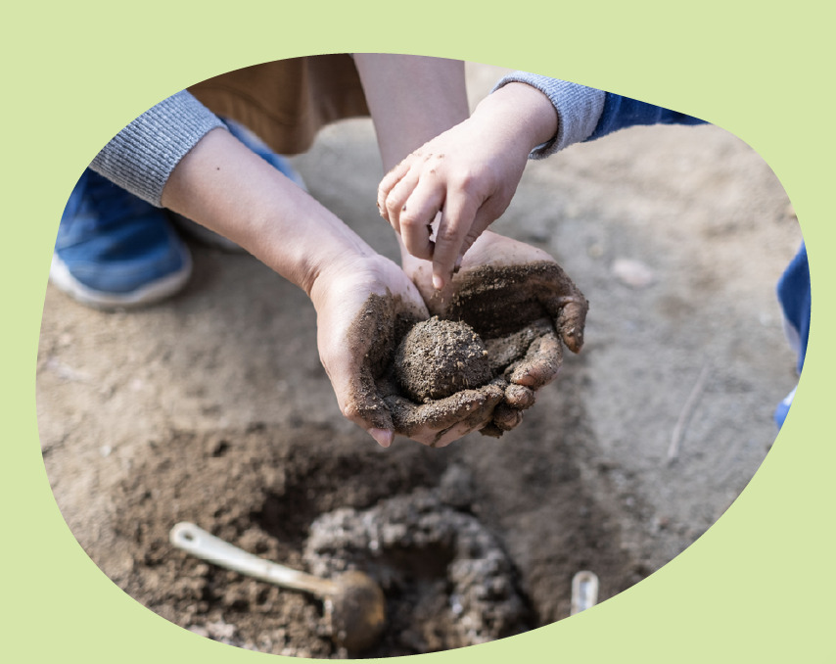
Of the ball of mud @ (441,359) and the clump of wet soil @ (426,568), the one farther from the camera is the clump of wet soil.
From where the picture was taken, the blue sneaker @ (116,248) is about 0.760 m away.
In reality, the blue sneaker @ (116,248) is 0.092 m wide.
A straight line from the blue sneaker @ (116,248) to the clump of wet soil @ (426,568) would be 0.340 m long.
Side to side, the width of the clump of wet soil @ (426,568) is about 0.169 m.
